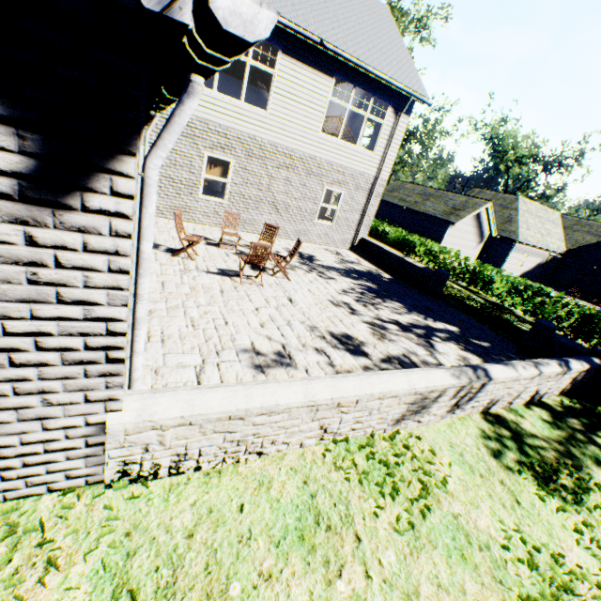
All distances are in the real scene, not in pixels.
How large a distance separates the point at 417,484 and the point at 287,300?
466 centimetres

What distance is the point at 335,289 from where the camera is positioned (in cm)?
896

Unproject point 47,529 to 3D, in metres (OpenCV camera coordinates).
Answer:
(-1.90, 1.72, 2.25)

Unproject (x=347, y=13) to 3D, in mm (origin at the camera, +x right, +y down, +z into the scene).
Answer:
(1933, -11695, 12250)

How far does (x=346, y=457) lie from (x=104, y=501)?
244 cm

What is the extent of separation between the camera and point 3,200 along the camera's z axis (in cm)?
151

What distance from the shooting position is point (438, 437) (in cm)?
442

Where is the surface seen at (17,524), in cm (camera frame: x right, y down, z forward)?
(-208, 165, 221)

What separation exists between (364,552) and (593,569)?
2.67 m

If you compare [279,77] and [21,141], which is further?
[279,77]

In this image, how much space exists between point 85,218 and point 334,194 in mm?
17294

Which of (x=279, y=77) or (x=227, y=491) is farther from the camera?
(x=279, y=77)

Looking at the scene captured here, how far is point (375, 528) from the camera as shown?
2.90 meters

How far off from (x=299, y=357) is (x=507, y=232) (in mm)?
33152

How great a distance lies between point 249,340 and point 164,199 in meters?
7.95

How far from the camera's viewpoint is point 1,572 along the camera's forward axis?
1.99m

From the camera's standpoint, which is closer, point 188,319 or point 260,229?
point 188,319

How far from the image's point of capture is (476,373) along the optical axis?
4.63 metres

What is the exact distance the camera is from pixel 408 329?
773cm

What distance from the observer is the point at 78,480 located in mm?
2498

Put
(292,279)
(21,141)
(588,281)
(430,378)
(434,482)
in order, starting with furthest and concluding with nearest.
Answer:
(588,281)
(292,279)
(430,378)
(434,482)
(21,141)

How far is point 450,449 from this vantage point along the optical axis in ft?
13.9

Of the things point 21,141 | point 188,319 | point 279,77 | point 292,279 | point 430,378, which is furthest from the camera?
point 279,77
